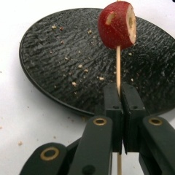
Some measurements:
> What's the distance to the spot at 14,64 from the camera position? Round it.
Close to 0.19 m.
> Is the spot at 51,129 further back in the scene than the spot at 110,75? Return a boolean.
false
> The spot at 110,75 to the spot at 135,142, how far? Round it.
The distance is about 0.11 m.
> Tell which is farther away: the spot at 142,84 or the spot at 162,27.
The spot at 162,27 is the more distant one.
